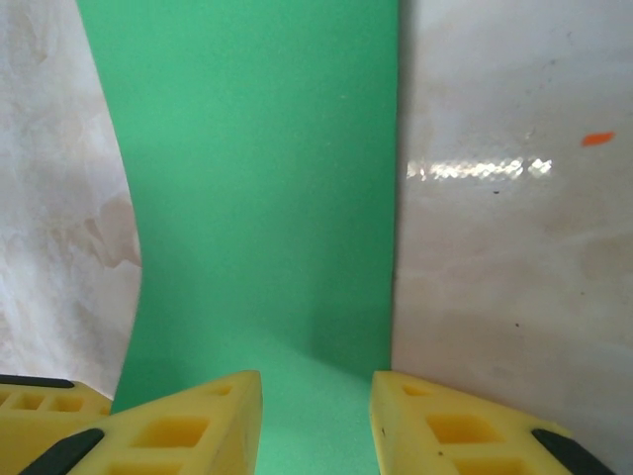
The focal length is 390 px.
### Distance, please: fingertips to the small orange fleck located at x=596, y=139.
Options: 75 mm | 120 mm
75 mm

